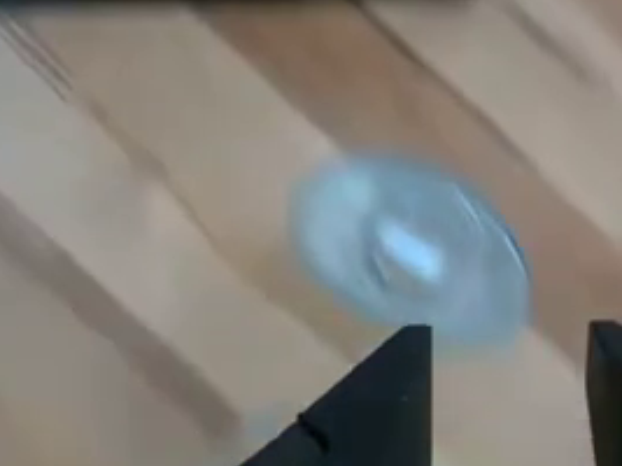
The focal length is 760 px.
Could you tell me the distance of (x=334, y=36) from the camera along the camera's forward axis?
26.7cm

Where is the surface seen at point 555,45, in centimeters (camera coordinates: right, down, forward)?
(8.8, -6.8, 26.2)

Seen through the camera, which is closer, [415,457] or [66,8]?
[415,457]

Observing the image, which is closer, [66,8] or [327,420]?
[327,420]

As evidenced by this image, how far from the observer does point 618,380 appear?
3.27 inches

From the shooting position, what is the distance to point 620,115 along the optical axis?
0.260m

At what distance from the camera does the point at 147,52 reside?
0.889 ft

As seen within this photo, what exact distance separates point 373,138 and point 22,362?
0.139 meters

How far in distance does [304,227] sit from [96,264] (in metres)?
0.070

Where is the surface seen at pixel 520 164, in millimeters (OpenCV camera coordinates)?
(75, -25, 261)

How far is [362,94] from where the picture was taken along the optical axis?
266mm

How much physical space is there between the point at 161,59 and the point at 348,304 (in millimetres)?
105

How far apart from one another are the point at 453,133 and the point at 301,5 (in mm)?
69

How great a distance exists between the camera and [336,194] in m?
0.265

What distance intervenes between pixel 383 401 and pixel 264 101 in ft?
0.660

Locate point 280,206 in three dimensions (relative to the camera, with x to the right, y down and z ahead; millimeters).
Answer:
(-9, -9, 266)

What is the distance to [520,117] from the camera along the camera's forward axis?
26.2 cm

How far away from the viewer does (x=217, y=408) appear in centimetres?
26.6

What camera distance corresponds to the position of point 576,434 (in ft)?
0.843

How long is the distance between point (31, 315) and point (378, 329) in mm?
115
